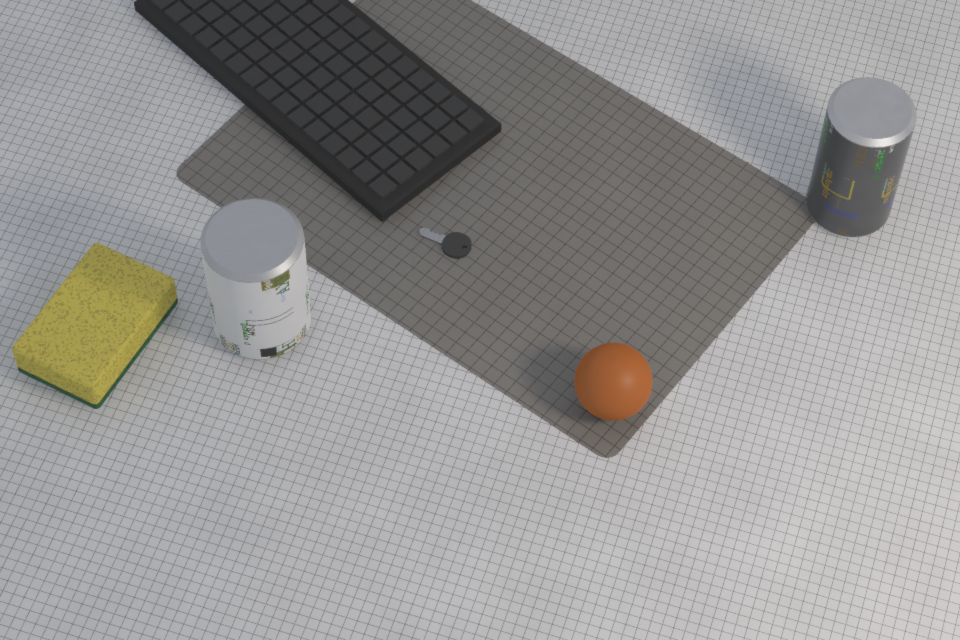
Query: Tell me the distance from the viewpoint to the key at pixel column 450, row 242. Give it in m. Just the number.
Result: 1.70
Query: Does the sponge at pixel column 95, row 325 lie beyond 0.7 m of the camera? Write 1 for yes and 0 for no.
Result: 1
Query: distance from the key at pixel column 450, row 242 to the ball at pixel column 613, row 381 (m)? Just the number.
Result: 0.20
